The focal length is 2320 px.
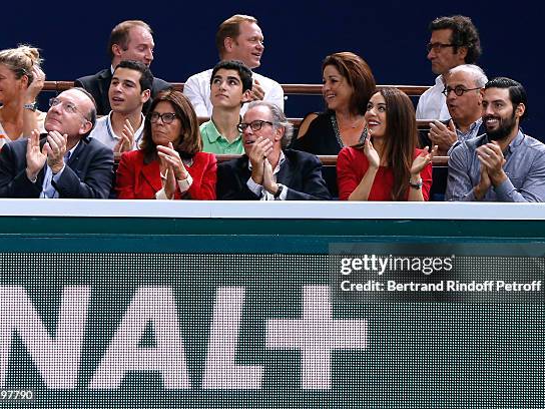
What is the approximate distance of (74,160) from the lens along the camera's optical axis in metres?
10.9

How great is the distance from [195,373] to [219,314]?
0.57 ft

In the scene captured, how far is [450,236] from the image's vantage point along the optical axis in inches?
247

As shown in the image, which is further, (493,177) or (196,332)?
(493,177)

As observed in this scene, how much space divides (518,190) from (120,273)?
497cm

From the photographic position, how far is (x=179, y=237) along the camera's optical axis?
6262 millimetres

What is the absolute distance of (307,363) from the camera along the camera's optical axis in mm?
6332

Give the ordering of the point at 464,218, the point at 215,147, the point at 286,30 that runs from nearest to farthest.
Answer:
the point at 464,218 → the point at 215,147 → the point at 286,30

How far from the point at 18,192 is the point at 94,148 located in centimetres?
74

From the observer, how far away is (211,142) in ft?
41.2

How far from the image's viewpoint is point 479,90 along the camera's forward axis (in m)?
12.9

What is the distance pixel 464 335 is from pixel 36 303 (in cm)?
117

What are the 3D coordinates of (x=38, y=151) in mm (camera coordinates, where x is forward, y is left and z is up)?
(10446, 1053, 237)

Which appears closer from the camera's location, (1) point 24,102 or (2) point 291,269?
(2) point 291,269

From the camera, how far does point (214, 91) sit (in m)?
12.7

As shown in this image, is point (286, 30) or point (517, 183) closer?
point (517, 183)

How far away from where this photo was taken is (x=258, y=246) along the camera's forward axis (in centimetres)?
628

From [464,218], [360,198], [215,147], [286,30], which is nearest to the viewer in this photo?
[464,218]

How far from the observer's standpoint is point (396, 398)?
635cm

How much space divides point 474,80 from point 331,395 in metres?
6.62

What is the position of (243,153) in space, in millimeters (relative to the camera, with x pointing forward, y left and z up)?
(11430, 141, 249)

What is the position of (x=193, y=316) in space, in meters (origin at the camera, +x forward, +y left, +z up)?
(6.27, 0.21, -0.30)

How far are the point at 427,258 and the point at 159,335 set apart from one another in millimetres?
754
